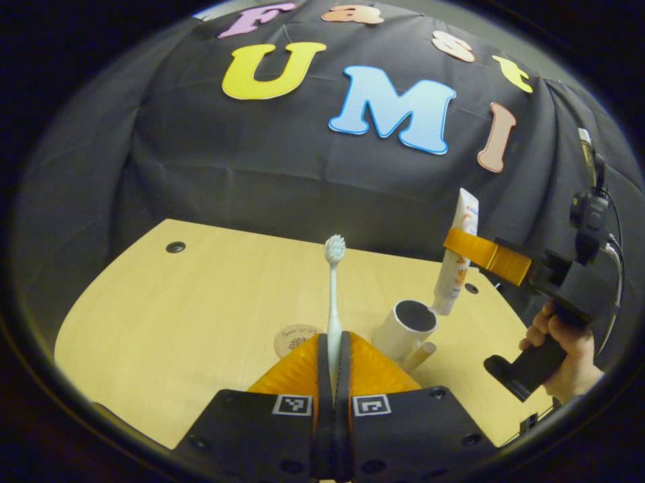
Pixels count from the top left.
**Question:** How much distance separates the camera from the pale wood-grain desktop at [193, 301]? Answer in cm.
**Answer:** ~39.6cm.

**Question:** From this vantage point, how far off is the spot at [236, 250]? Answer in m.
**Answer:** ~0.621m.

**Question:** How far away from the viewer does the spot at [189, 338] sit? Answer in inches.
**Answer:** ~12.1in.

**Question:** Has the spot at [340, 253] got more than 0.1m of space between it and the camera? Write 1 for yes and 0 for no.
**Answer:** 1

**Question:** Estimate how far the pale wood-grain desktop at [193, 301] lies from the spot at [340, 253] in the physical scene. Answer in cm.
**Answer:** ~39.9cm.

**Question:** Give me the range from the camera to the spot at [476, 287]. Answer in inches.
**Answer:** ~26.6in.

